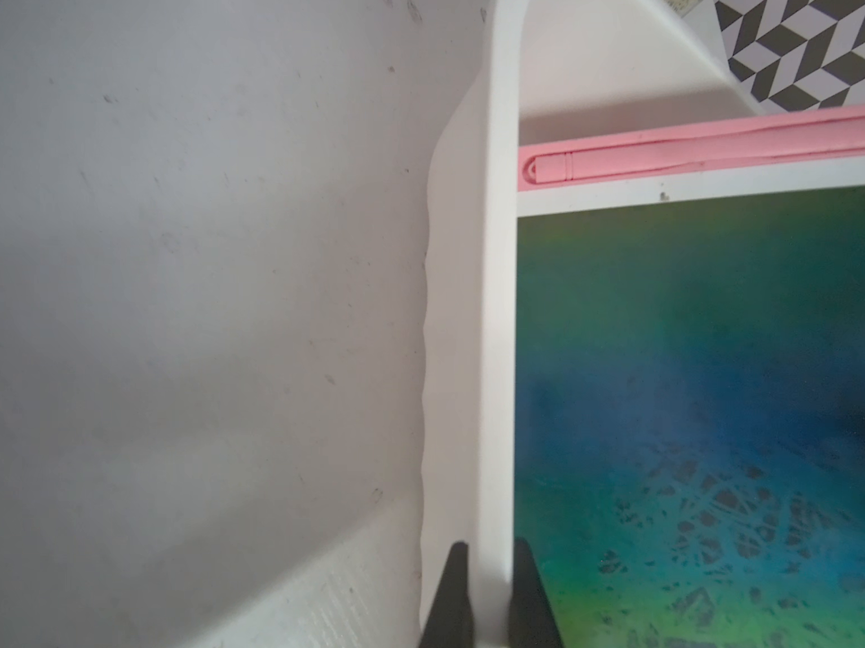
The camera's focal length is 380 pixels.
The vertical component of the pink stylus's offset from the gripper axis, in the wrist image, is 0.09 m up.
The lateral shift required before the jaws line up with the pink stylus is 0.11 m to the right.
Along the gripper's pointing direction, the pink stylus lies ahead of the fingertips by 0.06 m.
